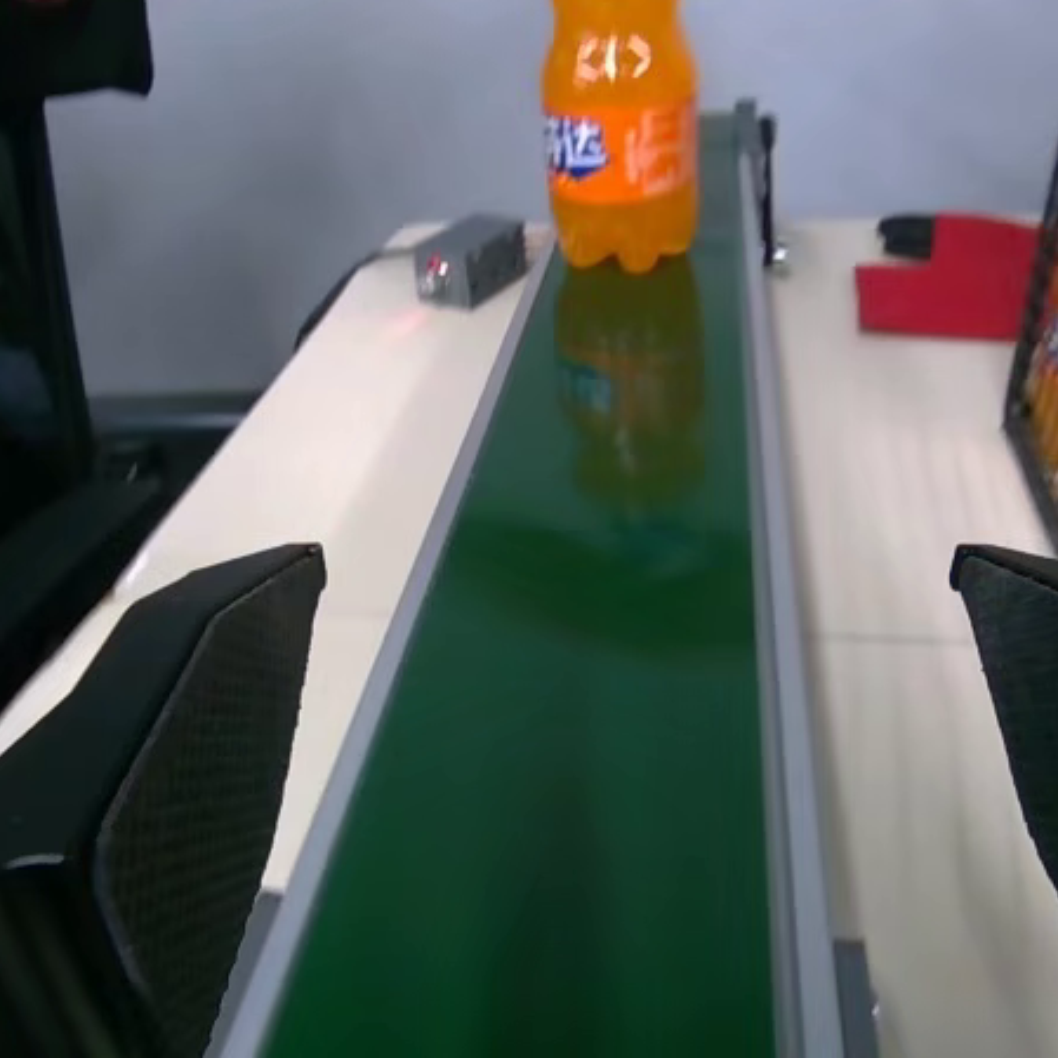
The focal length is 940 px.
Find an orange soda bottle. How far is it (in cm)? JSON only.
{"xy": [618, 90], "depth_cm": 37.0}
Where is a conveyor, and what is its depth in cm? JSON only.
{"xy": [604, 752], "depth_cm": 18.1}
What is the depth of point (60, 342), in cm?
63.7
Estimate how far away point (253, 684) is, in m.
0.080
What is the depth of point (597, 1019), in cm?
14.0
